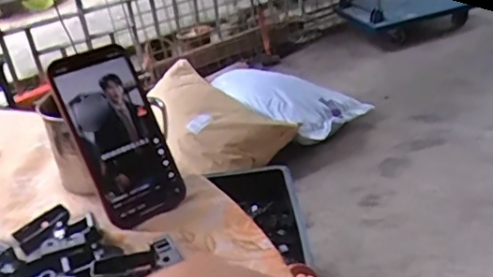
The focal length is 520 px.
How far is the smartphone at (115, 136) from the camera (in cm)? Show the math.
Edges: (82, 52), (154, 217)
True span across the view ≈ 15.8 cm
Span in pixels = √((154 - 82)² + (217 - 52)²) = 180 px
Depth = focal length × true span / span in pixels = 520 × 15.8 / 180 = 45.6 cm
